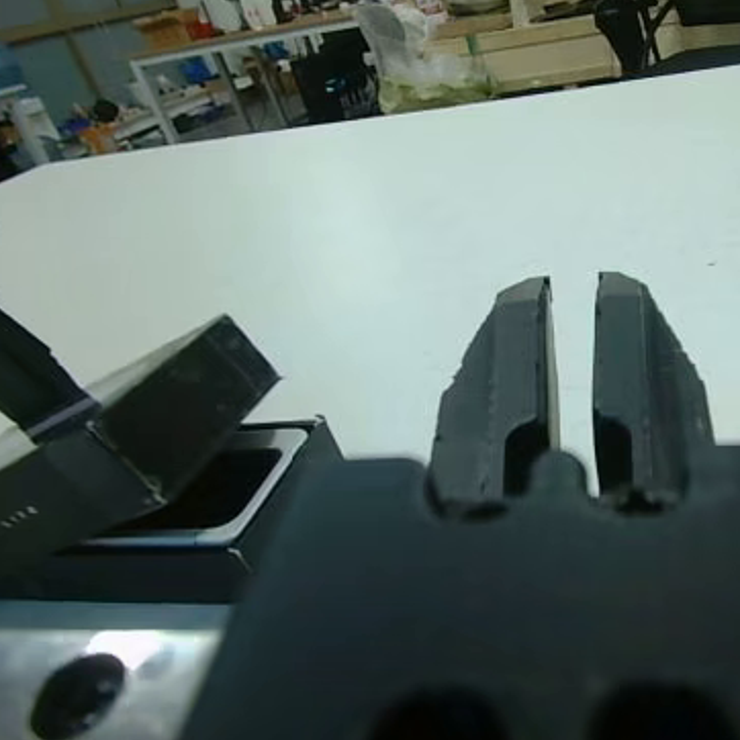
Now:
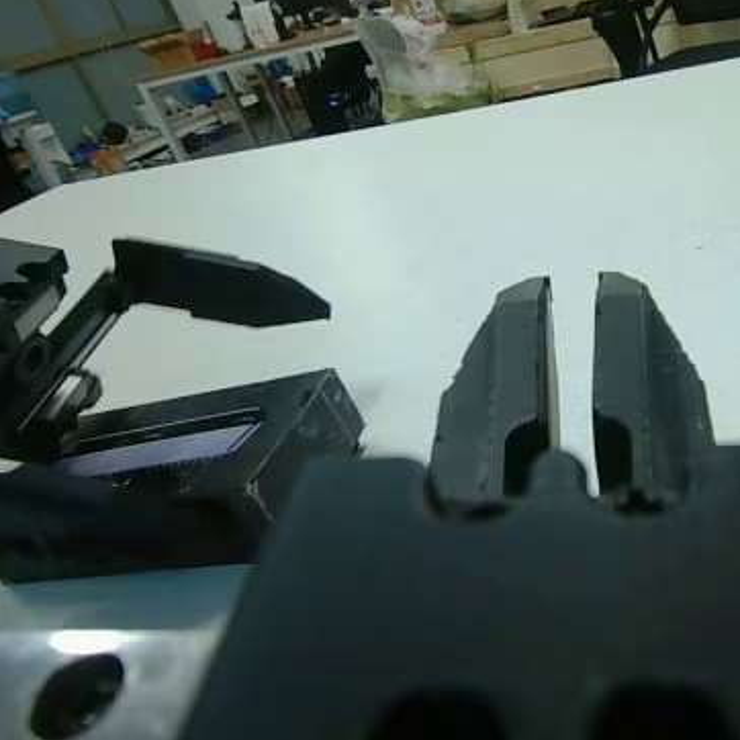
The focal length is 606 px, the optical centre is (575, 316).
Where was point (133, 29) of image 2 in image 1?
[128, 6]
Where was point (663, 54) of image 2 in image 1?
[665, 54]
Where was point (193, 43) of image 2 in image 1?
[188, 23]
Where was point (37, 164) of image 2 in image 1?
[25, 139]
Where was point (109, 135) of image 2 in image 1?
[99, 113]
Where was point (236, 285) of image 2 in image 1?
moved
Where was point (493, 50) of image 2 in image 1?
[493, 42]
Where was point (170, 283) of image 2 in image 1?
moved
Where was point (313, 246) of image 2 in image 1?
[305, 240]
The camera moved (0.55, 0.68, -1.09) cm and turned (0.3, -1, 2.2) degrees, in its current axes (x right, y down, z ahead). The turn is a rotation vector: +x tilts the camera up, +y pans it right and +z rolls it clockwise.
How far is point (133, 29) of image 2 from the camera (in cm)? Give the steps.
In image 1: (128, 6)
Lens distortion: small
Without the rotation = (128, 6) rotated by (-0.3, 1, -2.2) degrees = (134, 31)
Disparity in y = 31 - 29 = 2 px, too small to triangulate
Estimated depth ≈ 404.1 cm
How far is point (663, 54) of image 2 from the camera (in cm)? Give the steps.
In image 1: (665, 54)
Lens distortion: small
Without the rotation = (665, 54) rotated by (-0.3, 1, -2.2) degrees = (666, 54)
Disparity in x = 666 - 663 = 3 px, too small to triangulate
Estimated depth ≈ 229.6 cm
